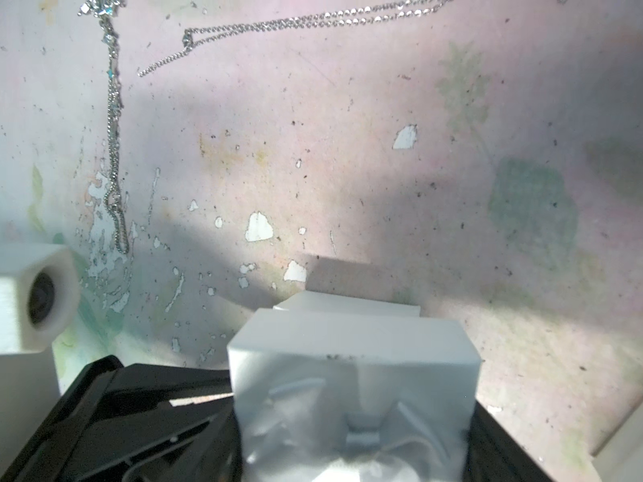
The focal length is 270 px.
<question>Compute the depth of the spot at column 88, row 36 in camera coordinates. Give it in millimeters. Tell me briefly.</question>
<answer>Its depth is about 217 mm.</answer>
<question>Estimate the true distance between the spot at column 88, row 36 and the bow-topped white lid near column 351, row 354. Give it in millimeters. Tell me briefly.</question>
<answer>~283 mm</answer>
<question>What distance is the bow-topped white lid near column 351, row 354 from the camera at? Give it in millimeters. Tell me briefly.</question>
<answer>70 mm from the camera.</answer>
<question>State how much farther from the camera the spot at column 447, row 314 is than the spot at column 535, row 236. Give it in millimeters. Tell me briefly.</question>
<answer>Roughly 20 mm.</answer>
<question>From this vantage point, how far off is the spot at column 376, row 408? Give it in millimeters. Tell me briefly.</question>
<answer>That's 69 mm.</answer>
